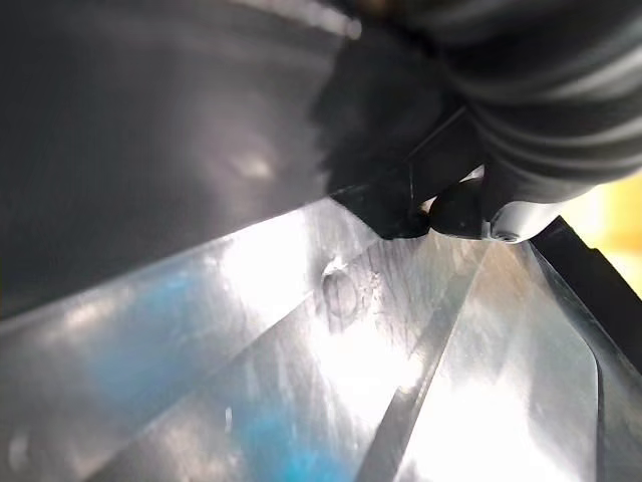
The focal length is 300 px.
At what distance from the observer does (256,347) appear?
6.6 centimetres

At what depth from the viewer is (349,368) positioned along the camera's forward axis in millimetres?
78

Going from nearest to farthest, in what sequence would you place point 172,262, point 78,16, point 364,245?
point 78,16
point 172,262
point 364,245

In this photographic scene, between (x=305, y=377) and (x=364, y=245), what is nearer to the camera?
(x=305, y=377)

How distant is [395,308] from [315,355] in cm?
3.4

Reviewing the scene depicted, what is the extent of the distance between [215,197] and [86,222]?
0.02m

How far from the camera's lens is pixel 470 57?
45mm

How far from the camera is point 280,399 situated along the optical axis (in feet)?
0.21

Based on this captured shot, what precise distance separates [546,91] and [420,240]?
79 millimetres

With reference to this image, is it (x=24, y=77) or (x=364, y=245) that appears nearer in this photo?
(x=24, y=77)

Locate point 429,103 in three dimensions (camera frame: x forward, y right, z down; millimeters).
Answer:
(76, 25, -37)

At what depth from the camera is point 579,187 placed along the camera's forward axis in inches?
2.22

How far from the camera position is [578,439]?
12.6 cm

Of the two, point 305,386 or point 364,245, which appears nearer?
point 305,386

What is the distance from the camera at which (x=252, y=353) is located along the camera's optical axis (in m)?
0.07

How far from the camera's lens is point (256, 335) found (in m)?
0.07

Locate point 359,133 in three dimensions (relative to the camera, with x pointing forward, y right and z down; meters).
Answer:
(0.071, 0.007, -0.028)

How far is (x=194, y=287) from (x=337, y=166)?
45mm

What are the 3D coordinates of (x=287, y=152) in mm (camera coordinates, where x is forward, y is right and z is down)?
(62, -9, -20)

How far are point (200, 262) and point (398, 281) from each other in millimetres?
63

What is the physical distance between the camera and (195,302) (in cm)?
6.1

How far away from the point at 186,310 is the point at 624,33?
0.08 metres

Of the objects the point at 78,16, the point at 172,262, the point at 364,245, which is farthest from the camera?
the point at 364,245
